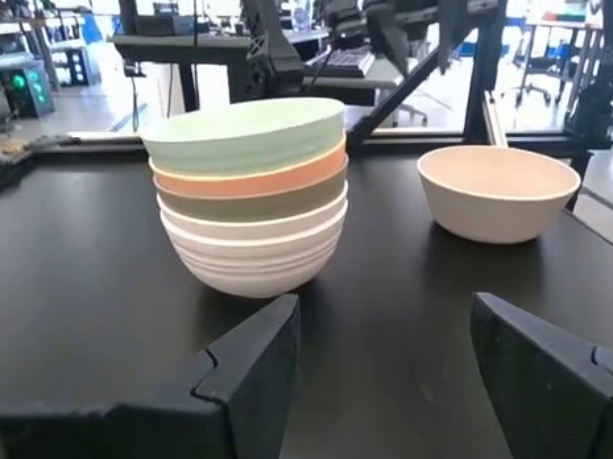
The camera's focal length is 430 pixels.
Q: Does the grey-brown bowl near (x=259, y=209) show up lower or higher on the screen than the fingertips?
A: Higher.
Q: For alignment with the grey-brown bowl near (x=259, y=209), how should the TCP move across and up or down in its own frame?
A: Left by 7.3 cm, then down by 2.5 cm.
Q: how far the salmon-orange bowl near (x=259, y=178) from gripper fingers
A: About 19.9 cm.
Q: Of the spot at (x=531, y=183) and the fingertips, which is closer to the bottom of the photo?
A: The fingertips.
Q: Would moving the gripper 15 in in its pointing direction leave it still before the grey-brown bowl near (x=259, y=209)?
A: Nope.
